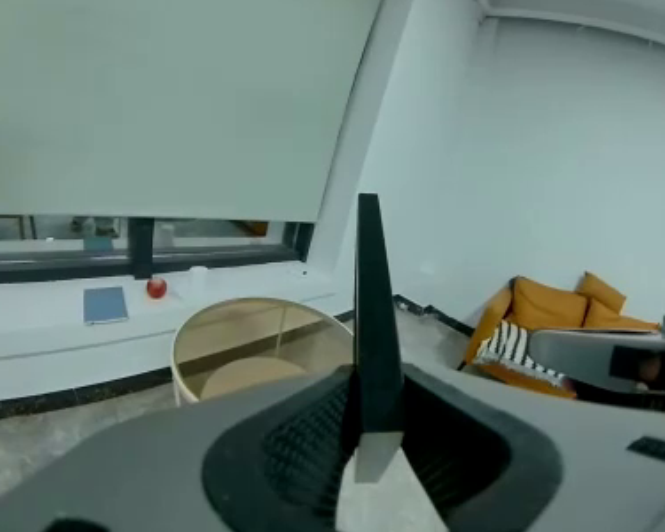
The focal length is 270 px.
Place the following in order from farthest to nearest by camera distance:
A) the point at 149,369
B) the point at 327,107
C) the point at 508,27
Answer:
the point at 508,27, the point at 327,107, the point at 149,369

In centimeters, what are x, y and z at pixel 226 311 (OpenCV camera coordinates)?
(-39.4, 16.9, 98.4)

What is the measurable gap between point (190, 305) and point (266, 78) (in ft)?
3.146

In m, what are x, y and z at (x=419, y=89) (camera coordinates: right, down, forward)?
(0.501, -1.073, 1.358)

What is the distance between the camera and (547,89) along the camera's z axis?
52.93 inches

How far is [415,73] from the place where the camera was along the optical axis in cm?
127.2

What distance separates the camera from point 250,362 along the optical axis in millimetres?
1094

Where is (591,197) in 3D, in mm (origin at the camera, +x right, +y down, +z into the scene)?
(1779, -443, 1300)

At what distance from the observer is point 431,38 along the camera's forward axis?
121.8cm

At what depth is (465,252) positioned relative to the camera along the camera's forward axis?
195.9 centimetres

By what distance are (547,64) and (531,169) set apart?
88.1 centimetres

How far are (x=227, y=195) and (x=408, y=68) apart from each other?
1177mm

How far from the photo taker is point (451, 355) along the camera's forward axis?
1737 mm

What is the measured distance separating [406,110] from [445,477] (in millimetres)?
1666

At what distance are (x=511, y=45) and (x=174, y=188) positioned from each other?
2.535m

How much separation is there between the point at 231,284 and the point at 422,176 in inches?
57.29

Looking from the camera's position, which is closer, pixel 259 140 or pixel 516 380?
pixel 259 140

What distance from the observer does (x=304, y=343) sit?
1.119m

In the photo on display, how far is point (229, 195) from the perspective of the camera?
43.70 inches

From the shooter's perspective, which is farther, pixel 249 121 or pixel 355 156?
pixel 355 156

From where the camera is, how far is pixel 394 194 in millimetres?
1635

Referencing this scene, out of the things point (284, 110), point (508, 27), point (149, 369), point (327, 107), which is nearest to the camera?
point (149, 369)

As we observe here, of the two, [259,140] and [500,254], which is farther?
[500,254]
